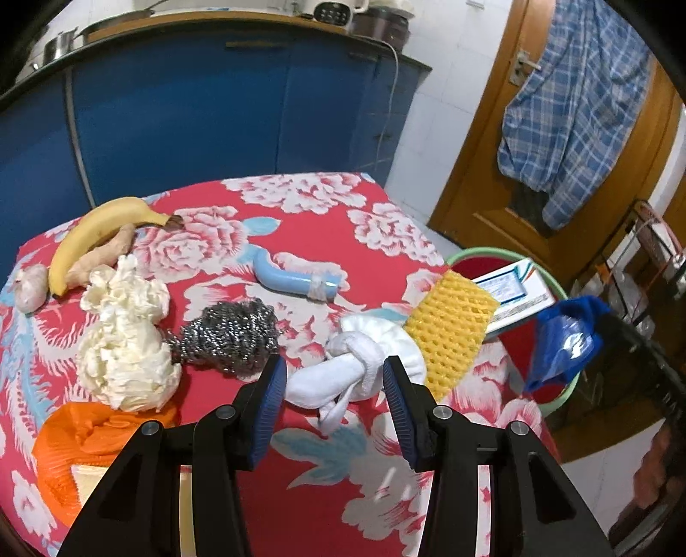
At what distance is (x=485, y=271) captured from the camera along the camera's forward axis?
0.357 m

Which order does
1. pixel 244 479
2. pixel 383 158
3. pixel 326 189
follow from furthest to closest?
pixel 383 158 > pixel 326 189 > pixel 244 479

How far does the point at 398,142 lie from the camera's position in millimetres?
1122

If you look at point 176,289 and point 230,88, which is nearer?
point 176,289

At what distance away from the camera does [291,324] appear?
0.187 m

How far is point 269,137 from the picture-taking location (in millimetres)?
555

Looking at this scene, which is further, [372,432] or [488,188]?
[488,188]

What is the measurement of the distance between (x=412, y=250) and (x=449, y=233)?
1111 millimetres

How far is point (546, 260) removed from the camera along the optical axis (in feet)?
3.134

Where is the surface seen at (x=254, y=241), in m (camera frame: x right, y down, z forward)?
(-0.077, -0.047, 0.234)

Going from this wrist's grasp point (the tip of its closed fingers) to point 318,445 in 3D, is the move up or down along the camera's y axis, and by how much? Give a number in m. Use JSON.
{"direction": "down", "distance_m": 0.055}

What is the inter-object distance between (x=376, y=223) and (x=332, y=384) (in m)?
0.207

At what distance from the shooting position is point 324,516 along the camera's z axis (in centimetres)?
10.8

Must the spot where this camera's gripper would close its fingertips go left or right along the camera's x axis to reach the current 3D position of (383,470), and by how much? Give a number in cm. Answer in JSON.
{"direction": "right", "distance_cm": 2.8}

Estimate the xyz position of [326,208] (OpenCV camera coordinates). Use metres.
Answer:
(-0.011, -0.095, 0.288)

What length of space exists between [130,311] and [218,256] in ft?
0.342

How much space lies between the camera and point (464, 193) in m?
1.063

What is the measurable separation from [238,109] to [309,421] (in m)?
0.578

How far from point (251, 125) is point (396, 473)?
2.125 feet

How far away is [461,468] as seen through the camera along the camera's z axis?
0.052 m

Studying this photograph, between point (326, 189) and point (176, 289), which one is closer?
point (176, 289)

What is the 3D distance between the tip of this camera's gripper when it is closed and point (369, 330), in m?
0.031

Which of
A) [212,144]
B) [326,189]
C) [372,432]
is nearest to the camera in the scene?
[372,432]

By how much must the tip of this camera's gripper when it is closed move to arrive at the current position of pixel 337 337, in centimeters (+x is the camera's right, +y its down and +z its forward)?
(0.1, -1.0, 1.4)

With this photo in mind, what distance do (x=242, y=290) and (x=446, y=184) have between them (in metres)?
1.191

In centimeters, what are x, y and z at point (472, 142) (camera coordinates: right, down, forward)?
(58.0, -64.8, 89.3)

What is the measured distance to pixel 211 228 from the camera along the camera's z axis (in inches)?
9.29
